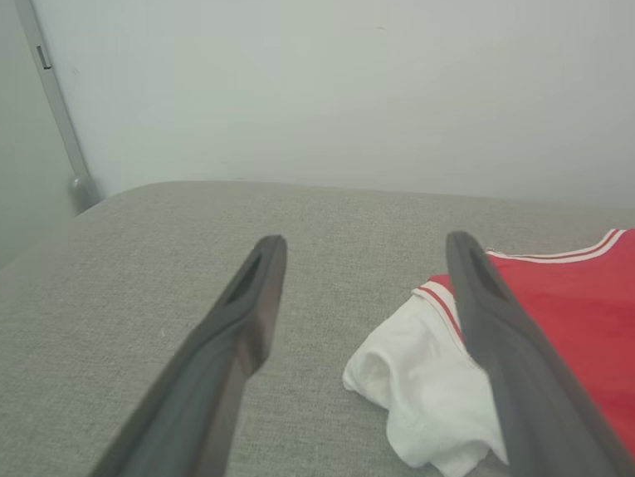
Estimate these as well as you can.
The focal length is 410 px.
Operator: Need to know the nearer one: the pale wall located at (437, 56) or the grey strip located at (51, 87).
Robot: the pale wall
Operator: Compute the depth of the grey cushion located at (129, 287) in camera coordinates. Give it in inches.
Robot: 13 in
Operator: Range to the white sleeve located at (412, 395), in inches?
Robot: 8 in
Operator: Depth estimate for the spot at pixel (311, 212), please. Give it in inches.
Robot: 17 in
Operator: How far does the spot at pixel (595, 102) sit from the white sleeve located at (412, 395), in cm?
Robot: 55 cm
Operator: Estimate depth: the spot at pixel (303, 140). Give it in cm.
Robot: 67 cm
